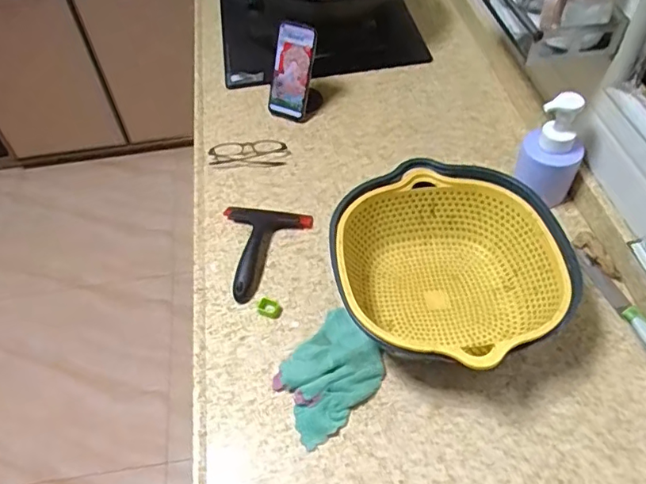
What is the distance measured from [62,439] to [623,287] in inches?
54.41

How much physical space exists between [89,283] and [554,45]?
1517 mm

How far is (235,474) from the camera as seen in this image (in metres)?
0.609

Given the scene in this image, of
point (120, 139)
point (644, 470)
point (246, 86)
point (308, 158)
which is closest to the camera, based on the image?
point (644, 470)

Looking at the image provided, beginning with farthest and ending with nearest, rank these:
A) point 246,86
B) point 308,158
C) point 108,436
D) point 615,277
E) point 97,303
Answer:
point 97,303
point 108,436
point 246,86
point 308,158
point 615,277

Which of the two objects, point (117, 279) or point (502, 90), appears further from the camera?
point (117, 279)

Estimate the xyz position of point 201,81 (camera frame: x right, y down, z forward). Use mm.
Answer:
(-245, -325, 1092)

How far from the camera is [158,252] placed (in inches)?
71.82

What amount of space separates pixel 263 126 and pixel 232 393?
0.510 m

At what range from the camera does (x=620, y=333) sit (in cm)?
69.1

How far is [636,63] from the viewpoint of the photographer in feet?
2.301

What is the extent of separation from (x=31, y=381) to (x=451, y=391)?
1352mm

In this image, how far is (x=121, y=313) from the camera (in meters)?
1.671

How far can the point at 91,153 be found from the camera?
6.788ft

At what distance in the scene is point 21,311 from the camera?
1699 mm

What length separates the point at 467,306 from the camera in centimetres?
72.3

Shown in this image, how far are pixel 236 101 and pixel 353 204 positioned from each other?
441 millimetres

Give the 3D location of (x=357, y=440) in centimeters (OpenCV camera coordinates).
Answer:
(4.0, 22.9, 62.5)

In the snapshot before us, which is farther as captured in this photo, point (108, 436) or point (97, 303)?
point (97, 303)

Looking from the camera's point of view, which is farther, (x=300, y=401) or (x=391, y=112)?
(x=391, y=112)

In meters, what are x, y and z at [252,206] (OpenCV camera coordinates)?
(-0.113, -0.057, 0.866)

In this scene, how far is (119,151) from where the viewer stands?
204.5cm

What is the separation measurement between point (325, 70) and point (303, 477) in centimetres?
74.4
